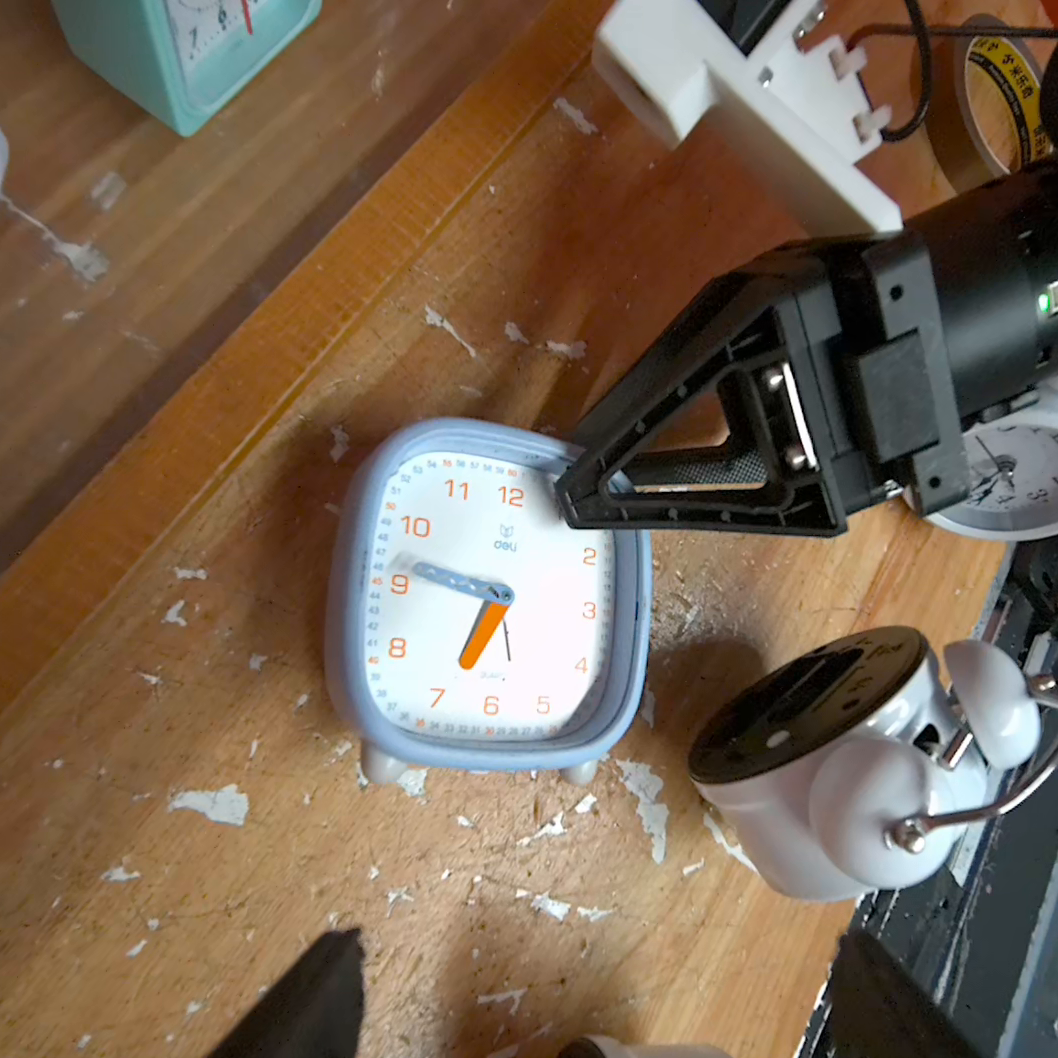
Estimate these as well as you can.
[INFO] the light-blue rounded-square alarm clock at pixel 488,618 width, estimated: 9.2 centimeters
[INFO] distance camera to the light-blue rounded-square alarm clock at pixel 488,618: 19.0 centimeters
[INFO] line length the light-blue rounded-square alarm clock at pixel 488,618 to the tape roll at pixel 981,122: 41.1 centimeters
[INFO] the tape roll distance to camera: 38.6 centimeters
